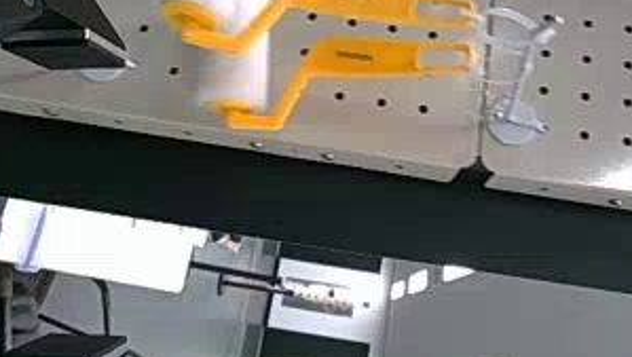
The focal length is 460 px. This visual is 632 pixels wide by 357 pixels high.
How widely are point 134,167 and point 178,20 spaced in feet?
0.513

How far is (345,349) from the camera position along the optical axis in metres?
6.011

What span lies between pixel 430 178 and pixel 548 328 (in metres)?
3.313

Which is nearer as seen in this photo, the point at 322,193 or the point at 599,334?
the point at 322,193

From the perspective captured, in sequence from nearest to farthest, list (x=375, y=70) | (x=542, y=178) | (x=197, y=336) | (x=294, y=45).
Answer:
(x=375, y=70)
(x=542, y=178)
(x=294, y=45)
(x=197, y=336)

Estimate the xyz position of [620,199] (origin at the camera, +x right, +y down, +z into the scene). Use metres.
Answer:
(0.208, 0.014, 0.303)

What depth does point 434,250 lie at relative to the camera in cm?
31.8

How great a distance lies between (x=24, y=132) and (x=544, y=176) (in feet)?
1.233

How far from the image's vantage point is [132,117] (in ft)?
1.042

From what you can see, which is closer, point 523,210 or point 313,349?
point 523,210

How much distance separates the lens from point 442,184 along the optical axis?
1.080 feet

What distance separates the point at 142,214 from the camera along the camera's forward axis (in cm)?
33.5

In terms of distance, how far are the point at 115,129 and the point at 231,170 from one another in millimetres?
94

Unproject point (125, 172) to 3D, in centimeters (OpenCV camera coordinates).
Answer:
(-13.9, -0.4, 34.2)

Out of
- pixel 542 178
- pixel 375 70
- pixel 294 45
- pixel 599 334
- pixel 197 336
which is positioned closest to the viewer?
pixel 375 70

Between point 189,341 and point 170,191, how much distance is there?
15.463 feet

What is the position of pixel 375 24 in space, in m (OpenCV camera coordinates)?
(0.043, -0.110, 0.332)

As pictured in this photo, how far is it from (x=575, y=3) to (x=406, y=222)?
0.670 feet

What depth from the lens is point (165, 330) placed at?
4183 mm

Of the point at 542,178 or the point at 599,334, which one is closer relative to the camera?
the point at 542,178

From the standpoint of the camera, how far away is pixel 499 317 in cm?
345.1

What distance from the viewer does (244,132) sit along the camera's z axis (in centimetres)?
31.3

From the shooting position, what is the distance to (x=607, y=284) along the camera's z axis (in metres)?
0.309
